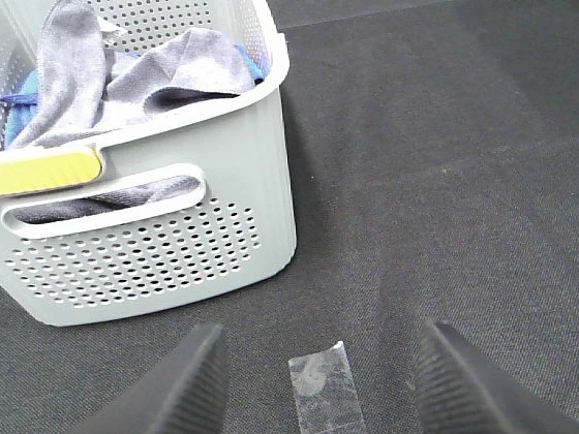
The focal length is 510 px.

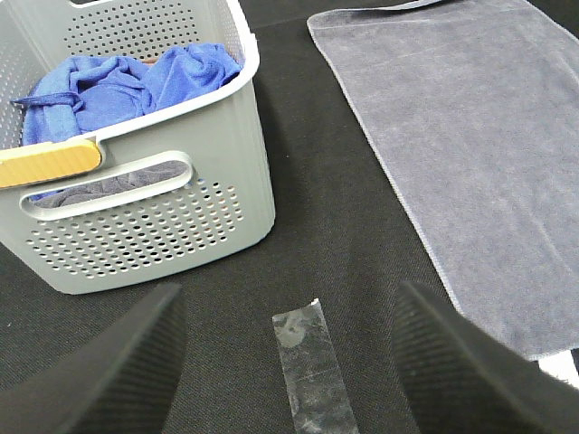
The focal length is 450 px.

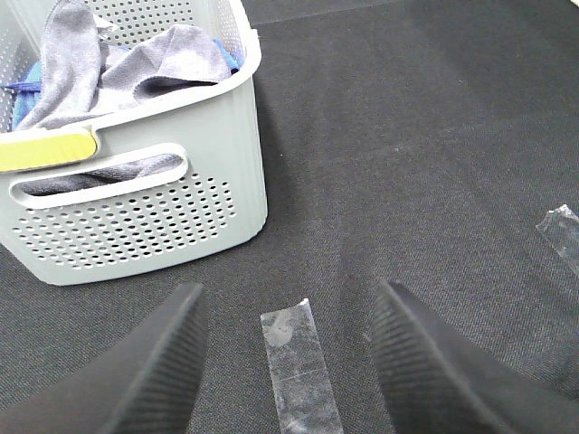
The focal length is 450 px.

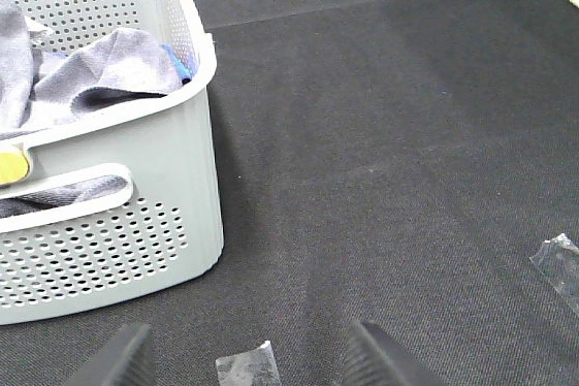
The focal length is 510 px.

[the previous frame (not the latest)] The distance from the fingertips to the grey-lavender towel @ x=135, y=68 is 0.44 meters.
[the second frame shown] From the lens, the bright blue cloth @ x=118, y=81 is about 0.50 meters away.
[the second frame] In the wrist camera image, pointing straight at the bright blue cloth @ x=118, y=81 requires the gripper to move up.
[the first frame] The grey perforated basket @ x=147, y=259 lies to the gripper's left.
